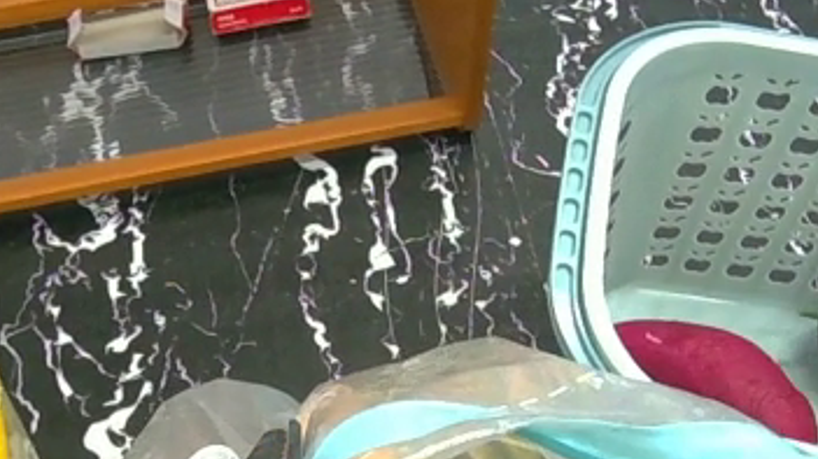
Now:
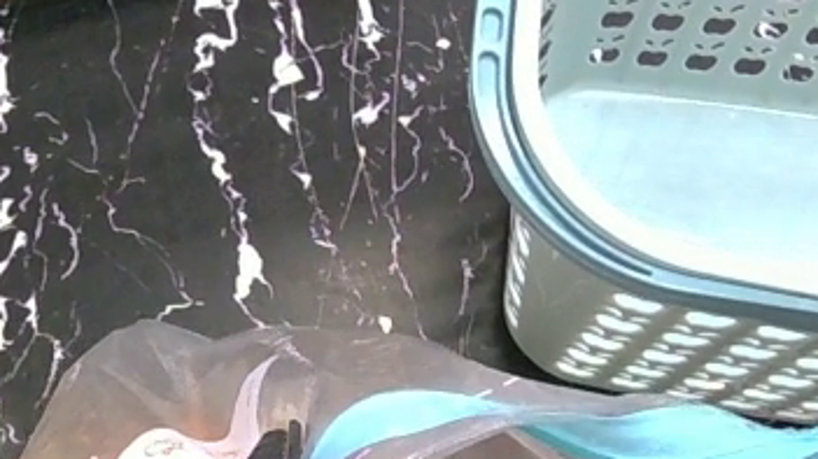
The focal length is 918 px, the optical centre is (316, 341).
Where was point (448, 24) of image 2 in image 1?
[519, 225]
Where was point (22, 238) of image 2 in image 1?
[148, 387]
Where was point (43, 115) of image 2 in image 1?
[172, 284]
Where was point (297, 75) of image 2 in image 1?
[389, 262]
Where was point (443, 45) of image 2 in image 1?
[515, 242]
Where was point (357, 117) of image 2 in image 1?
[440, 300]
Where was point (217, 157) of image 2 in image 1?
[319, 327]
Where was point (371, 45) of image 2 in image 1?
[453, 240]
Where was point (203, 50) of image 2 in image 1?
[310, 237]
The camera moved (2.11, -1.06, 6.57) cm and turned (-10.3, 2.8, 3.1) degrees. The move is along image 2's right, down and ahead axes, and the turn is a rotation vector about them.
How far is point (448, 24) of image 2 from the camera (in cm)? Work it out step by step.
In image 1: (519, 225)
Lens distortion: small
Corrected for the turn = (519, 225) rotated by (10.3, -2.8, -3.1) degrees = (468, 43)
Shift in x = 468 - 448 = 20 px
Pixels from centre = 468 - 316 = 152 px
Depth = (focal length · move right - pixels from centre · move ahead) / shift = (918 · 2.11 - 152 · 6.57) / 20 = (1936.98 - 998.64) / 20 = 938.34 / 20 = 46.9 cm
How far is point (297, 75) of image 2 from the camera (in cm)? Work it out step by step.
In image 1: (389, 262)
Lens distortion: small
Corrected for the turn = (389, 262) rotated by (10.3, -2.8, -3.1) degrees = (336, 89)
Shift in x = 336 - 297 = 39 px
Pixels from centre = 336 - 316 = 20 px
Depth = (focal length · move right - pixels from centre · move ahead) / shift = (918 · 2.11 - 20 · 6.57) / 39 = (1936.98 - 131.4) / 39 = 1805.58 / 39 = 46.3 cm
